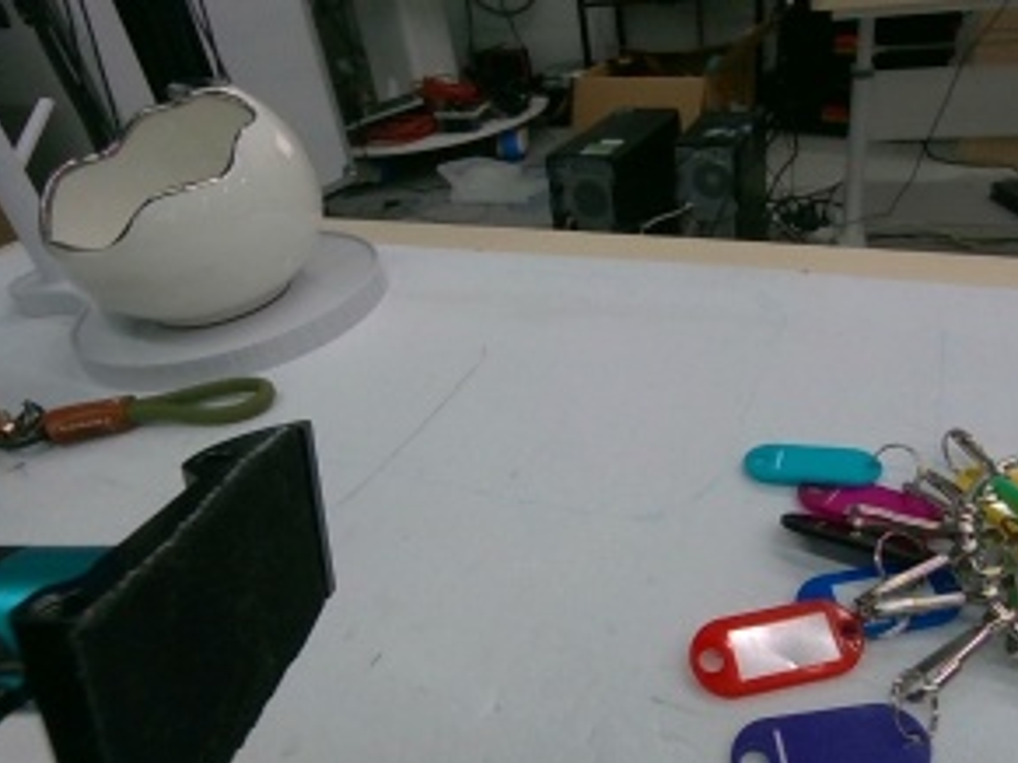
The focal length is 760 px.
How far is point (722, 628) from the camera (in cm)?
21.0
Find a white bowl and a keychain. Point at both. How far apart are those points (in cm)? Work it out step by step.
White bowl: at (180, 218), depth ~ 33.9 cm
Keychain: at (225, 400), depth ~ 35.7 cm
Offset across the image ~ 8.2 cm
Depth offset = 35.7 - 33.9 = 1.8 cm
Distance = sqrt(offset across the image**2 + depth offset**2) = sqrt(8.2**2 + 1.8**2) = 8.4 cm
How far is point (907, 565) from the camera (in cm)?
22.0
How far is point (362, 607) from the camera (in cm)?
24.2
